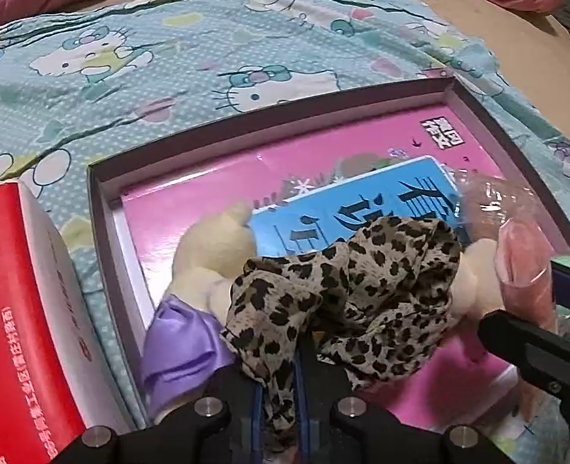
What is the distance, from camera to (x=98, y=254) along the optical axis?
0.535ft

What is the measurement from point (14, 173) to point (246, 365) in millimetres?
234

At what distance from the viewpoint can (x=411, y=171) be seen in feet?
0.824

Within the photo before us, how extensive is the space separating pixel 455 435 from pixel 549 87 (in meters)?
0.639

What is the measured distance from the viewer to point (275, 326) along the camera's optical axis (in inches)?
3.55

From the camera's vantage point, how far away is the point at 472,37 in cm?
42.2

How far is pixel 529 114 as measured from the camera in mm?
345

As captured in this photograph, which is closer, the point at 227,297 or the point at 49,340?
the point at 49,340

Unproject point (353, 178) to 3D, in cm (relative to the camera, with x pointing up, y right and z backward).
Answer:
(3.6, 4.7, -24.0)

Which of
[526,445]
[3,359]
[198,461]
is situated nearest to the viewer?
[198,461]

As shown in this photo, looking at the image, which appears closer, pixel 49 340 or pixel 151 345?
pixel 49 340

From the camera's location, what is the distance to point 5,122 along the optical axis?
0.222 m

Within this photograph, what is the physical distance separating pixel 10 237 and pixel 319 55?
0.976 ft

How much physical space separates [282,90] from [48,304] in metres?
0.235

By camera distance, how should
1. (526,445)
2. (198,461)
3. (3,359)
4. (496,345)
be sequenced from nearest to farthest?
(198,461)
(3,359)
(496,345)
(526,445)

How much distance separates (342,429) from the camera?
0.234ft

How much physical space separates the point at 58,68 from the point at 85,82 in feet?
0.153

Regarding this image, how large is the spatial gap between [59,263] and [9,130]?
0.169 m

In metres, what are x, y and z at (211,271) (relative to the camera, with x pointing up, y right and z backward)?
(-0.017, -0.031, -0.151)

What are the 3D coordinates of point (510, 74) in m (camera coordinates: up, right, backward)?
(0.238, 0.336, -0.426)

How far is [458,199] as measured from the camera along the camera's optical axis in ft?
0.743

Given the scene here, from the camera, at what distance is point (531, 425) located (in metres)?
0.175
